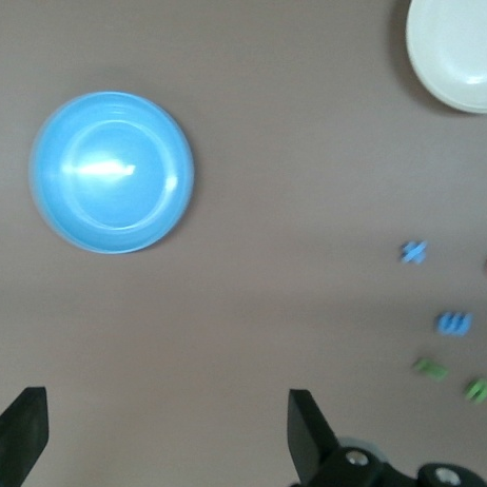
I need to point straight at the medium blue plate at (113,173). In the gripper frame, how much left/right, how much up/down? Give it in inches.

3.7 inches to the left, 5.4 inches up

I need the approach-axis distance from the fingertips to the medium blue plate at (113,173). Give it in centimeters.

~37.5 centimeters

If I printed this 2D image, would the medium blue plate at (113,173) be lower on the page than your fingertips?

no

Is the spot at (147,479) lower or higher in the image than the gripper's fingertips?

lower

